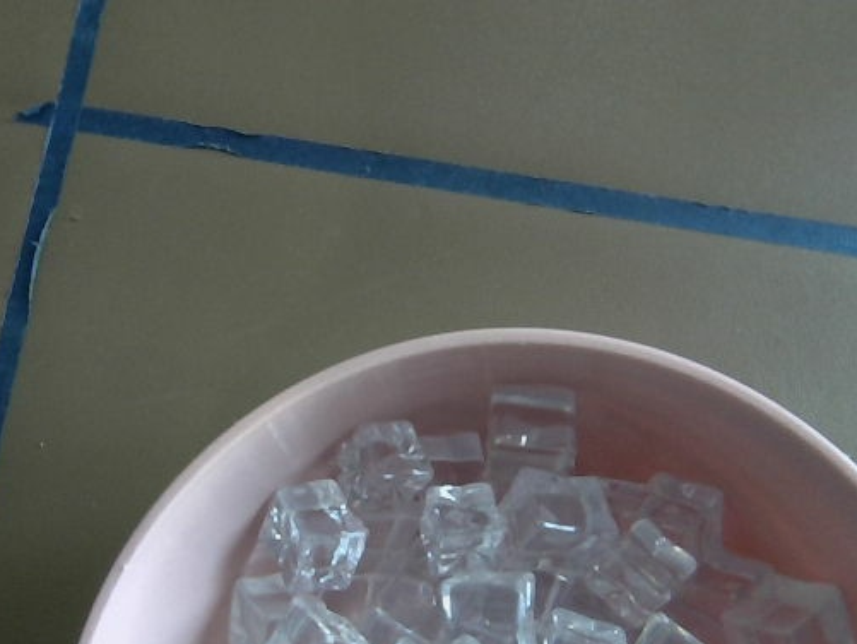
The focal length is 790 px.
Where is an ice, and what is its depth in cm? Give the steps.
Position in the image: (313, 535)
Endpoints: (285, 489), (344, 587)
Size in pixels = √((344 − 285)² + (587 − 489)²) = 114 px
Physical size ≈ 3.2 cm
Depth = focal length × physical size ÷ size in pixels = 790 × 3.2 ÷ 114 = 22.2 cm
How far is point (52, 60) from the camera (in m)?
0.296
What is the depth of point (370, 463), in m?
0.222
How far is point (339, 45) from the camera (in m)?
0.288
